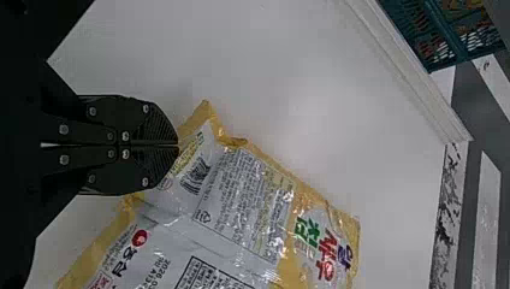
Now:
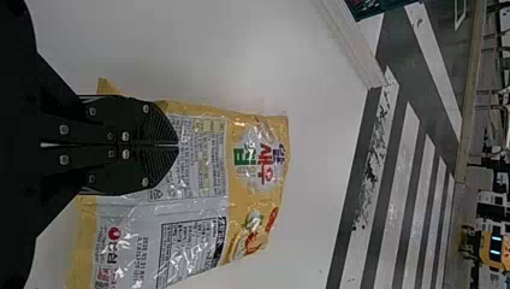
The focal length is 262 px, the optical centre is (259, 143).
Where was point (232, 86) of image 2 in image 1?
[300, 150]
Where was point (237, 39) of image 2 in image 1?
[305, 101]
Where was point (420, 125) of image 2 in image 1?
[502, 178]
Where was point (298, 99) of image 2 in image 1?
[370, 160]
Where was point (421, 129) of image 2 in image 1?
[503, 182]
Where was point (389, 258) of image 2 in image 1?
out of view
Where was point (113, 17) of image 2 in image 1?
[190, 90]
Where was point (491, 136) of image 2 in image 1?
out of view
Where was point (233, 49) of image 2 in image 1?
[301, 112]
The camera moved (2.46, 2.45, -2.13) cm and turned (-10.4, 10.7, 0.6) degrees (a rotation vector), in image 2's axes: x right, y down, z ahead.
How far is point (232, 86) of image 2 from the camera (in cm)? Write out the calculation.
Same point in image 1: (300, 150)
Lens distortion: small
Without the rotation = (300, 150) rotated by (10.4, -10.7, -0.6) degrees = (251, 102)
Parallax in x = 251 - 232 = 19 px
Pixels from centre = 251 - 259 = -8 px
Depth = (focal length · move right - pixels from centre · move ahead) / parallax = (262 · 2.46 - (-8) · (-2.13)) / 19 = (644.52 - 17.04) / 19 = 627.48 / 19 = 33.0 cm
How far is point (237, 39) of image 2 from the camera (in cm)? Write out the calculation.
Same point in image 1: (305, 101)
Lens distortion: small
Without the rotation = (305, 101) rotated by (10.4, -10.7, -0.6) degrees = (256, 51)
Parallax in x = 256 - 237 = 19 px
Pixels from centre = 256 - 259 = -3 px
Depth = (focal length · move right - pixels from centre · move ahead) / parallax = (262 · 2.46 - (-3) · (-2.13)) / 19 = (644.52 - 6.39) / 19 = 638.13 / 19 = 33.6 cm
